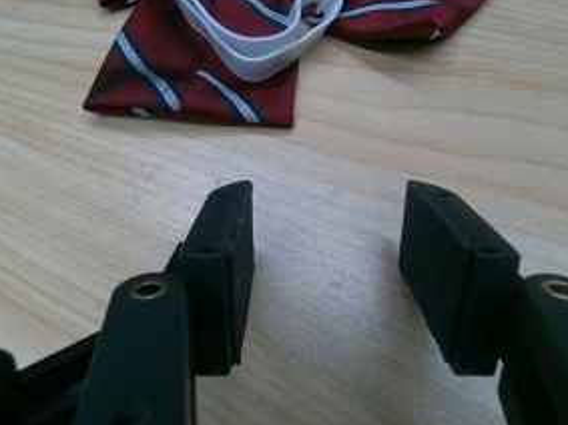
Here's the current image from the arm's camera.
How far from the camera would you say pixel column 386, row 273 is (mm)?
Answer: about 112 mm
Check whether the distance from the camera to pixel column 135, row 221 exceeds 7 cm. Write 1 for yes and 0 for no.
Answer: 1
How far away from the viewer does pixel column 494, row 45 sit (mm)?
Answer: about 150 mm
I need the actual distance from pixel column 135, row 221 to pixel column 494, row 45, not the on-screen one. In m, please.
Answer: about 0.13 m
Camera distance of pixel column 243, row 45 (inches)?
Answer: about 5 in
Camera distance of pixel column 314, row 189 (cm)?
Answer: about 12 cm
